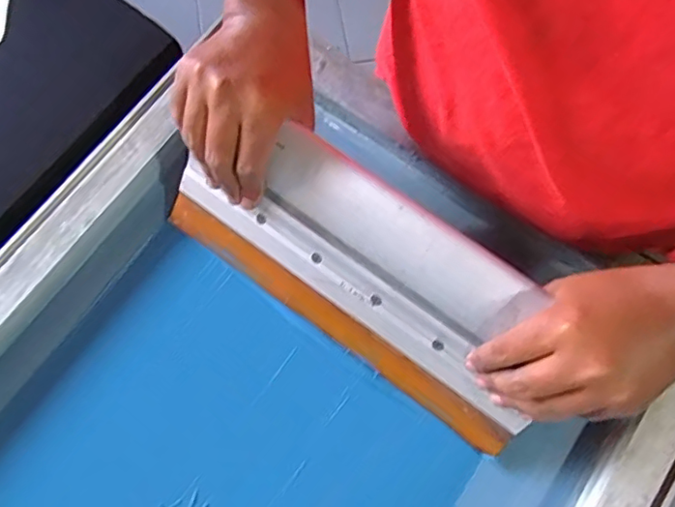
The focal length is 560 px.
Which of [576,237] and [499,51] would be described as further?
[576,237]

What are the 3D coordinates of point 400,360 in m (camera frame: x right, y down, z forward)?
(0.045, 0.076, 0.400)

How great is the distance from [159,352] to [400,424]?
187 millimetres

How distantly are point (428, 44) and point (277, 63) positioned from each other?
0.098 metres

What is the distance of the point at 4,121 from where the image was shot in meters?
0.475

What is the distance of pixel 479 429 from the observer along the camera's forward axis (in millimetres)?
390

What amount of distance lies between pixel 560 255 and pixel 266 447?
0.254 metres

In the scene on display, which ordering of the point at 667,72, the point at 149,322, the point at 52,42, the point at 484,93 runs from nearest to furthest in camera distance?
the point at 667,72, the point at 484,93, the point at 149,322, the point at 52,42

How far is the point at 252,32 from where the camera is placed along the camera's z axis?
0.364 m

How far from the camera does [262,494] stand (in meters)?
0.392

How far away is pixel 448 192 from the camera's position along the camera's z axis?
17.55 inches

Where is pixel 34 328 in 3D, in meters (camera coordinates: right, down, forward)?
(-0.229, 0.057, 0.424)

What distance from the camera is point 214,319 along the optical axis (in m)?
0.429

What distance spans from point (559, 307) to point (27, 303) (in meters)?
0.361

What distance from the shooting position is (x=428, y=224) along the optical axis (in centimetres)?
34.9

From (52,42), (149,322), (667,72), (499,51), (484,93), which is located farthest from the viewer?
(52,42)

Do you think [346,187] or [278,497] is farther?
[278,497]

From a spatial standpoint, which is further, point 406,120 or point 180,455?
point 406,120

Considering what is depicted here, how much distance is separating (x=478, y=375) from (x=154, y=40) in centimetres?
39.6

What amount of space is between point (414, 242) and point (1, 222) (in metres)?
0.326

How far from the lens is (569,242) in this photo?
0.400 metres

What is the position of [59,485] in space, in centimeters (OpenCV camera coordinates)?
(-19.3, 16.1, 39.0)

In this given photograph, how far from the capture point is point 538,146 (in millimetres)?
331
